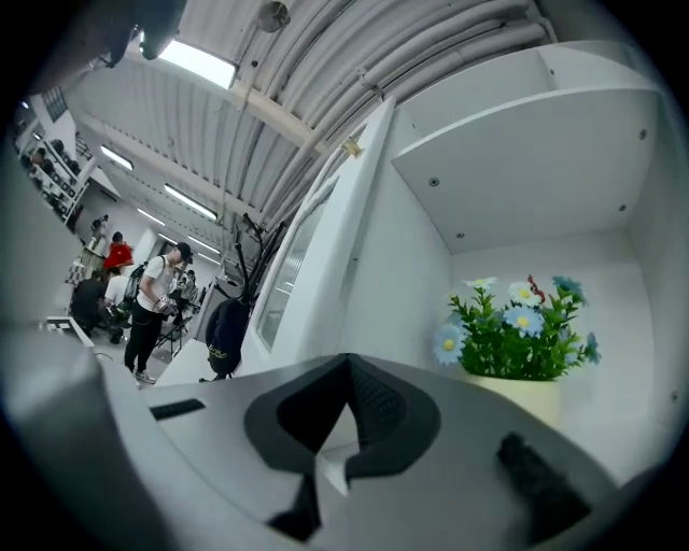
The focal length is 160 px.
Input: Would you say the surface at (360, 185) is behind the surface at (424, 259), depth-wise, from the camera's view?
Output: no
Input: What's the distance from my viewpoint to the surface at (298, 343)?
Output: around 11.2 cm
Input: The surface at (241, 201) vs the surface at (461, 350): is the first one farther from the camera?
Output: yes
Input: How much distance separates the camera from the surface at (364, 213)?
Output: around 14.2 cm
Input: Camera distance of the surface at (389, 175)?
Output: around 18.0 cm
